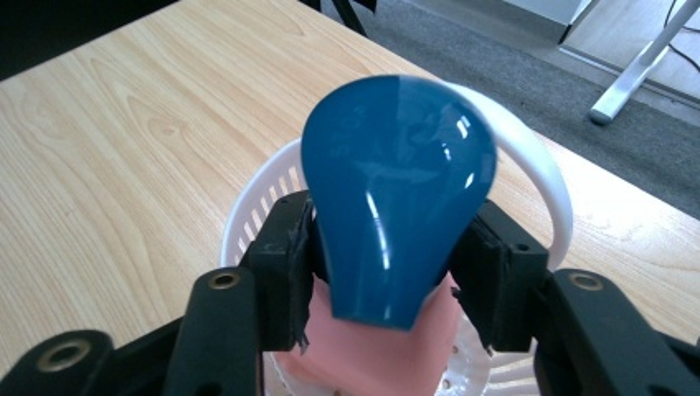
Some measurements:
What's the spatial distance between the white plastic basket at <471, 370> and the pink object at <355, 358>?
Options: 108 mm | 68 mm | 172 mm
108 mm

